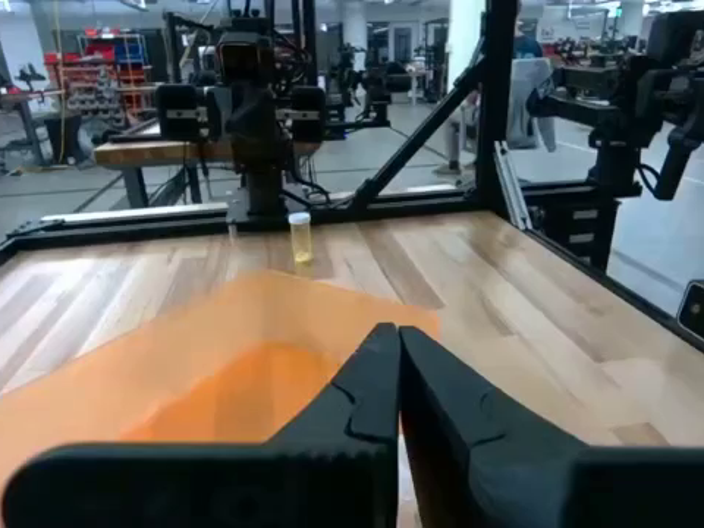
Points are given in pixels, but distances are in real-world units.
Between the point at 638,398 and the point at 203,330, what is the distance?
35.0 centimetres

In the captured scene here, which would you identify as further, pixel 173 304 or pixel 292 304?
pixel 173 304

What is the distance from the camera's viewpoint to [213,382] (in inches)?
15.76

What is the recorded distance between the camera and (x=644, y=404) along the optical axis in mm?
349

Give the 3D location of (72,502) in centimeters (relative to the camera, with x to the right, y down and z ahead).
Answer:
(-2.2, 1.8, 3.6)

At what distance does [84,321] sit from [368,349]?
20.31 inches

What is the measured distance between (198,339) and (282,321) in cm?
7.7

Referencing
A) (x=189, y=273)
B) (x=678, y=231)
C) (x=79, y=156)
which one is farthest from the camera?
(x=79, y=156)

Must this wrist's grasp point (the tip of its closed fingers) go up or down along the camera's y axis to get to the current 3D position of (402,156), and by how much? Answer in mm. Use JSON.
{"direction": "up", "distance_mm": 194}

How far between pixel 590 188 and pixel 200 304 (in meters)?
0.72

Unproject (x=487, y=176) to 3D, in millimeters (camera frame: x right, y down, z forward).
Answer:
(229, -147, 800)

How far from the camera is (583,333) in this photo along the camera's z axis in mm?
442

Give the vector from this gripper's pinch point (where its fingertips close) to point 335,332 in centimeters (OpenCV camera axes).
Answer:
(-2.6, 3.9, 30.1)

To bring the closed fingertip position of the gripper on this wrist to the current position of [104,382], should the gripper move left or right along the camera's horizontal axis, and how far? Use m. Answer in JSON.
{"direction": "left", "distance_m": 0.186}

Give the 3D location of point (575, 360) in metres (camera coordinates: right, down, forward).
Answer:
(0.192, 0.083, 0.403)

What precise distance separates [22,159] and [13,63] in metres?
0.87

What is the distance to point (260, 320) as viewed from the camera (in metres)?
0.45

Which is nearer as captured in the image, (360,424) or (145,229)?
(360,424)

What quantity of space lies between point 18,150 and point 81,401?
5407 mm

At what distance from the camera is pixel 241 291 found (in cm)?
42.8

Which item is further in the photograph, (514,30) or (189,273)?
(514,30)

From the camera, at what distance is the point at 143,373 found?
360 millimetres

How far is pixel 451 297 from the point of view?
0.52m

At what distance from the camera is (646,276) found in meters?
2.47

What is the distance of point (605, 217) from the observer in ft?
2.79

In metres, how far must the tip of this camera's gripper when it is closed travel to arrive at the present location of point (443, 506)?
0.04

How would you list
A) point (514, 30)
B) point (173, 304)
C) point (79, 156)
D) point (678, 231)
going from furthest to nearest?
point (79, 156) → point (678, 231) → point (514, 30) → point (173, 304)
